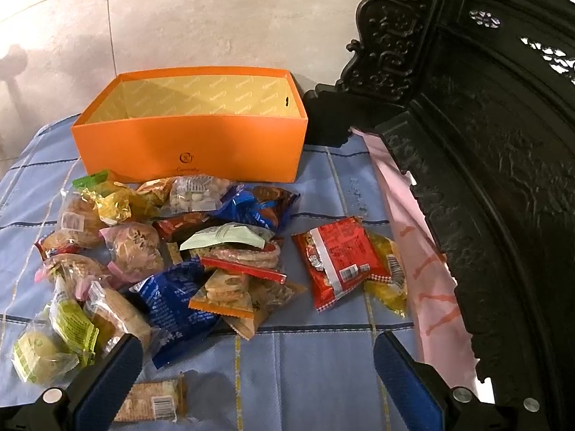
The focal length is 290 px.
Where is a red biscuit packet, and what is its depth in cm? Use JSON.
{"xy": [339, 255], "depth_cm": 31.1}
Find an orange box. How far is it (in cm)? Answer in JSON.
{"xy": [235, 123], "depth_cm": 33.6}
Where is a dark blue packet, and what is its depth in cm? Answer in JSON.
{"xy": [163, 295], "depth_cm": 25.3}
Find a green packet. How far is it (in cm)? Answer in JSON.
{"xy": [70, 322], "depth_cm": 22.7}
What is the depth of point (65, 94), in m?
0.447
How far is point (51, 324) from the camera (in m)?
0.244
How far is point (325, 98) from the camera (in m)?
0.432
